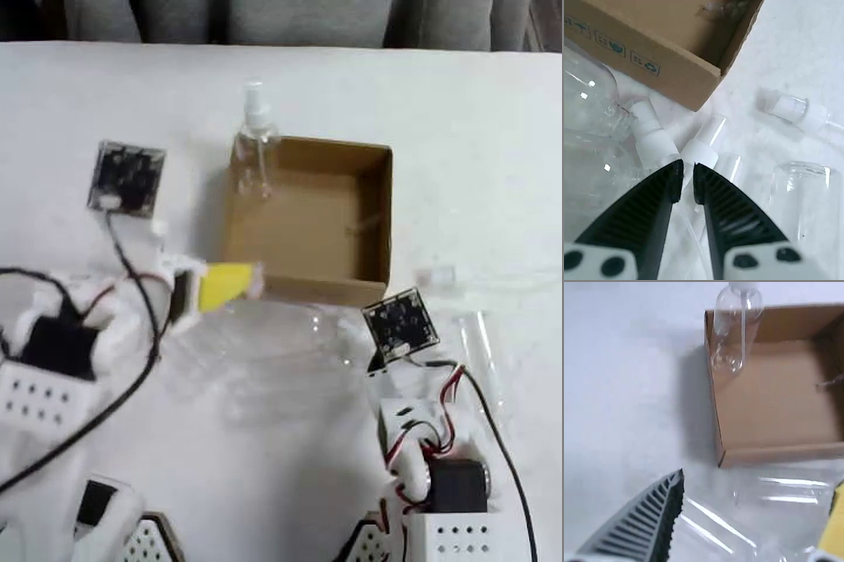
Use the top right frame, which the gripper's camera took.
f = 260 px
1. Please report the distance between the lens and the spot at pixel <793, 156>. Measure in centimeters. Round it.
About 19 centimeters from the camera.
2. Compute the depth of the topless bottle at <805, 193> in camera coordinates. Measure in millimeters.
Estimated at 184 millimeters.
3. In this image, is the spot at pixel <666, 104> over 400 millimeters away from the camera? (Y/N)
N
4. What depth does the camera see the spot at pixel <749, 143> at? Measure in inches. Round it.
I'd say 7 inches.
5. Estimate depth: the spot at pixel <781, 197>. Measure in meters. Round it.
0.18 meters, roughly.
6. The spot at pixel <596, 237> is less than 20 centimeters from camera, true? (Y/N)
Y
